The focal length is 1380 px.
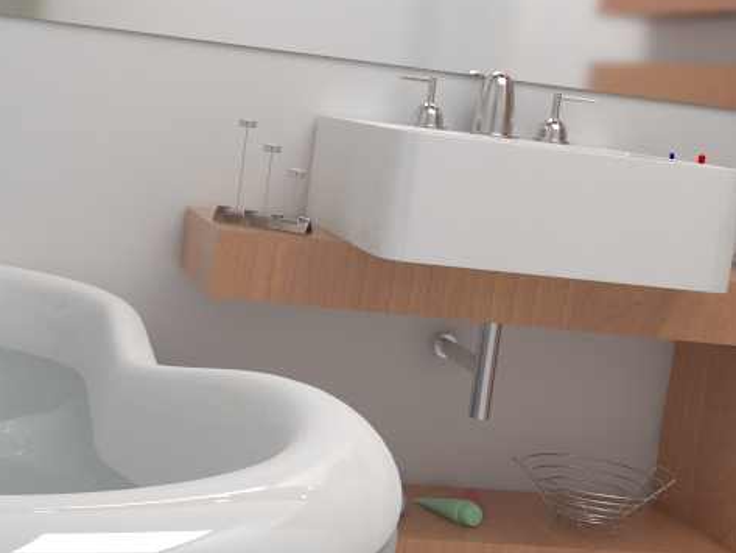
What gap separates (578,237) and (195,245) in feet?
2.36

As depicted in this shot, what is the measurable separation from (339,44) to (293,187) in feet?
1.00

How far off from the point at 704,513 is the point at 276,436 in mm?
1711

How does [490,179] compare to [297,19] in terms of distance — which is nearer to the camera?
[490,179]

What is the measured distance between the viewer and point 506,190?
2.36 meters

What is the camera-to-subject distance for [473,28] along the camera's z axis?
113 inches

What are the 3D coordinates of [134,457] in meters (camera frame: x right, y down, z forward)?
(-0.31, 0.24, 1.80)

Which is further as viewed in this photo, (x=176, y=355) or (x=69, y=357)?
(x=176, y=355)

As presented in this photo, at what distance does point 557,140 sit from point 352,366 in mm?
628

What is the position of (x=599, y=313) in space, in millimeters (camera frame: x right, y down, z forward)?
(430, 68, 2655)

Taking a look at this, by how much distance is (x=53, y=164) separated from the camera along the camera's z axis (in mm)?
2668

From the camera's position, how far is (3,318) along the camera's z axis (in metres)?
2.52

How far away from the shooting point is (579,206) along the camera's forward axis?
2.40 meters

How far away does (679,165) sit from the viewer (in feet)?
8.02

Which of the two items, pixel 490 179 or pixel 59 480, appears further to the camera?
pixel 490 179

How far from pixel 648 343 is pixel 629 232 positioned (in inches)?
28.3

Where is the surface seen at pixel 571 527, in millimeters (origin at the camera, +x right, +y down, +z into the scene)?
(403, 499, 2857)

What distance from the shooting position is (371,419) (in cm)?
295

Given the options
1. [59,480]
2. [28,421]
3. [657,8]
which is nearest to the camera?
[59,480]

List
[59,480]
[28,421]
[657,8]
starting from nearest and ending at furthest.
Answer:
[59,480] → [28,421] → [657,8]

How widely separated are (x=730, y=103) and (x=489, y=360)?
32.9 inches

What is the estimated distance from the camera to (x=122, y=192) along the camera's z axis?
272 cm

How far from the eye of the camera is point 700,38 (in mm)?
3011
